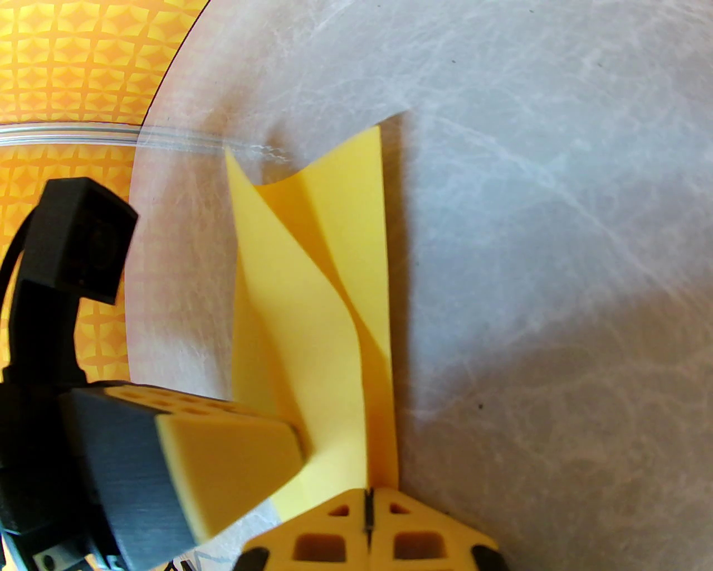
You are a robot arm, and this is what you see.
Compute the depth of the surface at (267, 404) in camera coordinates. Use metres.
0.13 metres
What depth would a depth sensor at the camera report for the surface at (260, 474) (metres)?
0.09 metres
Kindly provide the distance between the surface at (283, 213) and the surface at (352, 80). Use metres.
0.05 metres
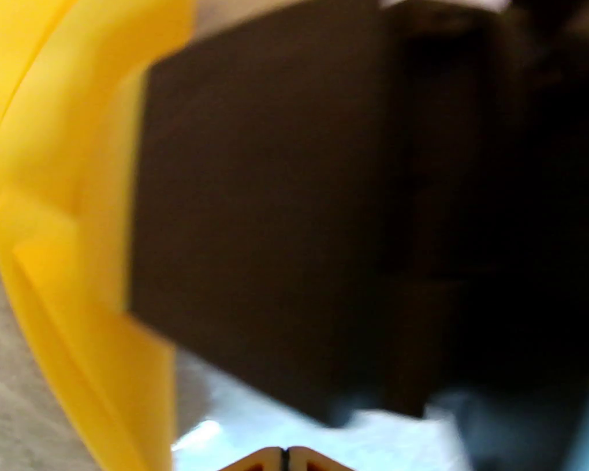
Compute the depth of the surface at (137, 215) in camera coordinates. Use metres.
0.05 metres
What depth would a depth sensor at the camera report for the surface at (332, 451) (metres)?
0.13 metres
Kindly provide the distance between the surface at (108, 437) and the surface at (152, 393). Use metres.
0.02 metres
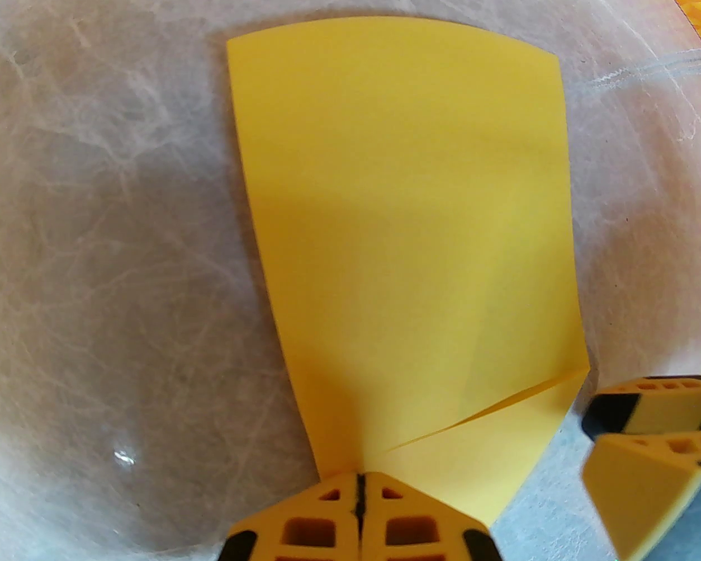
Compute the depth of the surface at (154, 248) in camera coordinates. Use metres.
0.07 metres
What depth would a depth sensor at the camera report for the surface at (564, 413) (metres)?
0.12 metres
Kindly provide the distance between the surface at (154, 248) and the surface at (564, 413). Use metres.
0.14 metres
